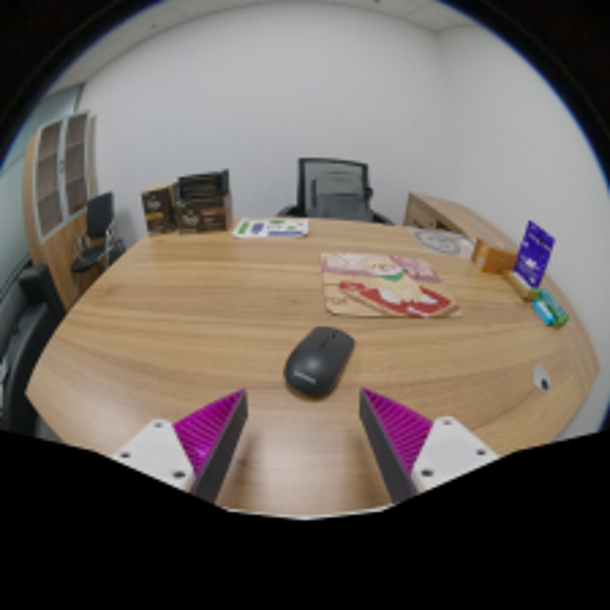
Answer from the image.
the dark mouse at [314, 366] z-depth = 24.6 centimeters
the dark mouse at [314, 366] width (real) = 5.4 centimeters
